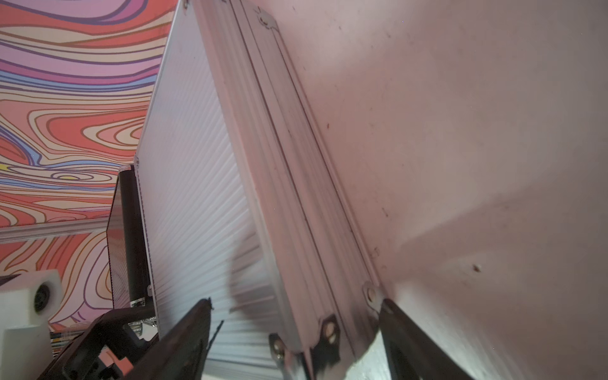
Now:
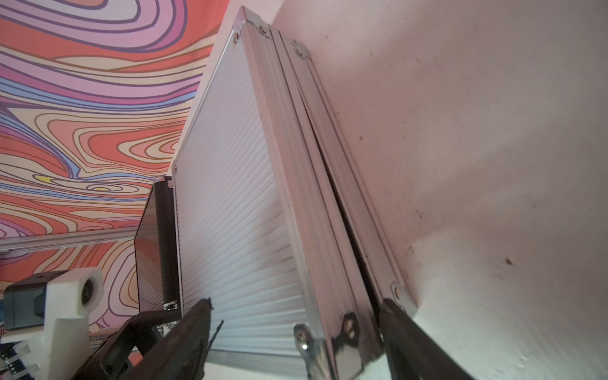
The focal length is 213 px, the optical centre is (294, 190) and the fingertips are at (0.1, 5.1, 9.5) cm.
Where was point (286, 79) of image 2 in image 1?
[248, 52]
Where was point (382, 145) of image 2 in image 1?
[349, 134]
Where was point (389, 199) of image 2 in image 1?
[355, 195]
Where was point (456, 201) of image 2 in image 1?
[423, 199]
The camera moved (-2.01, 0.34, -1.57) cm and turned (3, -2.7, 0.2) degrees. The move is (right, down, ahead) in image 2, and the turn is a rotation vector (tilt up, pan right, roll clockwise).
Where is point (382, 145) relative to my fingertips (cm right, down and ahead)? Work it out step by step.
Match in image 1: (349, 134)
Lens distortion: small
Corrected for the turn = (349, 134) rotated by (-3, 2.7, -0.2) degrees = (359, 145)
Shift in x = 359 - 382 = -23 px
Pixels from centre = 359 - 294 = 65 px
Depth = (focal length * move right - pixels from centre * move ahead) / shift = (213 * (-2.01) - 65 * (-1.57)) / (-23) = (-428.13 - (-102.05)) / (-23) = -326.08 / (-23) = 14.2 cm
Right of the camera: about 5.9 cm
Down from the camera: about -2.8 cm
From the fingertips = (right, down, depth) - fingertips = (5.9, -2.8, 14.2) - (0.1, 5.1, 9.5) = (5.8, -7.9, 4.7) cm
Between the fingers? no
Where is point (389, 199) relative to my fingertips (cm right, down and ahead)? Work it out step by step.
Match in image 1: (355, 195)
Lens distortion: small
Corrected for the turn = (355, 195) rotated by (-3, 2.7, -0.2) degrees = (366, 206)
Shift in x = 366 - 389 = -23 px
Pixels from centre = 366 - 294 = 72 px
Depth = (focal length * move right - pixels from centre * move ahead) / shift = (213 * (-2.01) - 72 * (-1.57)) / (-23) = (-428.13 - (-113.04)) / (-23) = -315.09 / (-23) = 13.7 cm
Right of the camera = (x - centre x) * depth / focal length = (389 - 294) * 13.7 / 213 = 6.1 cm
Down from the camera = (y - centre y) * depth / focal length = (199 - 190) * 13.7 / 213 = 0.6 cm
From the fingertips = (right, down, depth) - fingertips = (6.1, 0.6, 13.7) - (0.1, 5.1, 9.5) = (6.0, -4.5, 4.2) cm
Between the fingers? no
